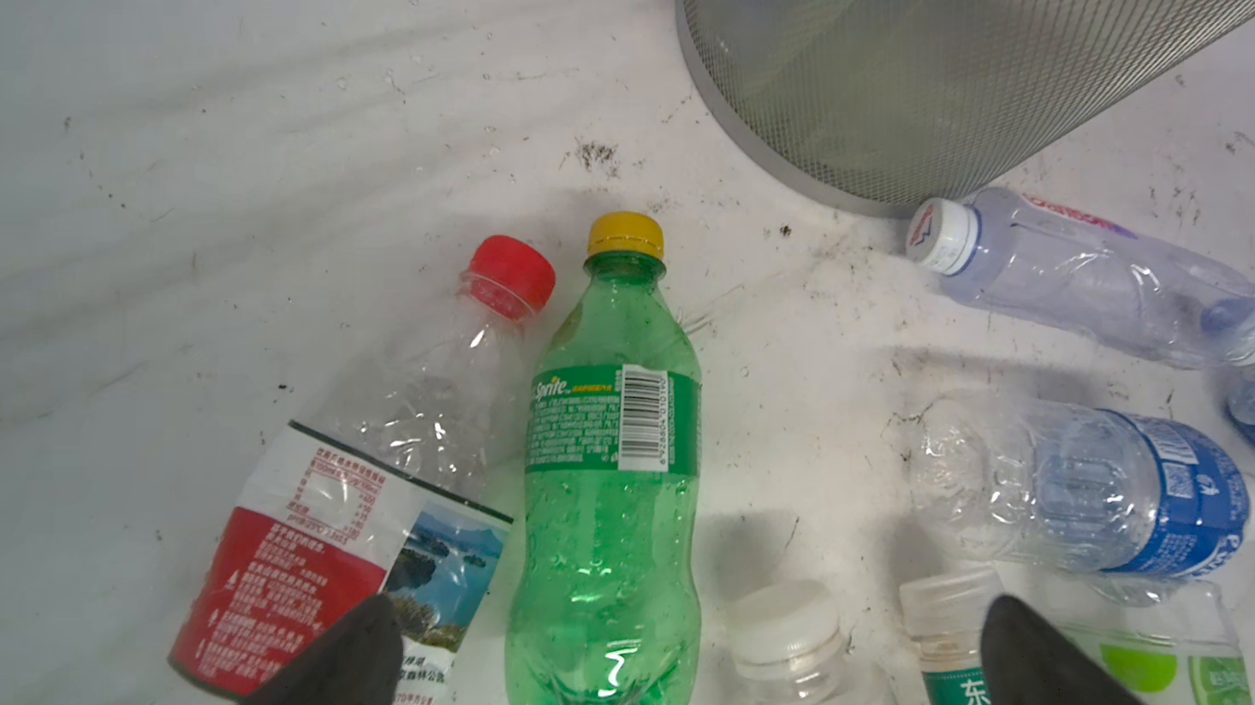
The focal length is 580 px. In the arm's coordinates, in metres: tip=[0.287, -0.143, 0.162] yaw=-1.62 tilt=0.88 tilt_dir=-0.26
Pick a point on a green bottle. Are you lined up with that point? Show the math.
Green bottle: at (605, 607)
Spot straight below the gripper: (617, 599)
Offset right in the picture ≈ -0.003 m
Offset up in the picture ≈ -0.002 m
Picture right, in the arm's axes = (cos(yaw), sin(yaw)) = (cos(-1.62), sin(-1.62)) = (-0.049, -0.999)
Picture up, in the arm's axes = (-sin(yaw), cos(yaw)) = (0.999, -0.049)
Move = offset right · picture right + offset up · picture up = -0.003 · (-0.049, -0.999) + (-0.002) · (0.999, -0.049) = (-0.002, 0.003) m
Goal = tip + move = (0.287, -0.143) + (-0.002, 0.003) = (0.285, -0.140) m
Distance to move = √((-0.002)² + 0.003²) = 0.004 m
Lined up (within 0.02 m)? 0.004 < 0.02, so yes
